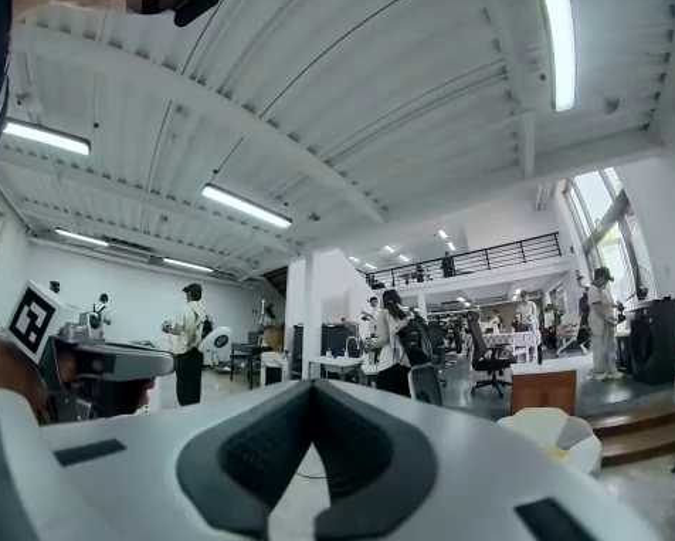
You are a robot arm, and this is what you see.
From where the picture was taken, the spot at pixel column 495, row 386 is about 230.6 centimetres away.
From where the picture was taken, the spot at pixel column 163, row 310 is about 420.0 centimetres away.
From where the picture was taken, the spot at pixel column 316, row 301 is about 380.4 centimetres away.
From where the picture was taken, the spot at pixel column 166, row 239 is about 376.2 centimetres away.
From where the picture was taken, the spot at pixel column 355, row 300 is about 501.3 centimetres away.
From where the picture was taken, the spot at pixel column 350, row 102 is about 152.1 centimetres away.
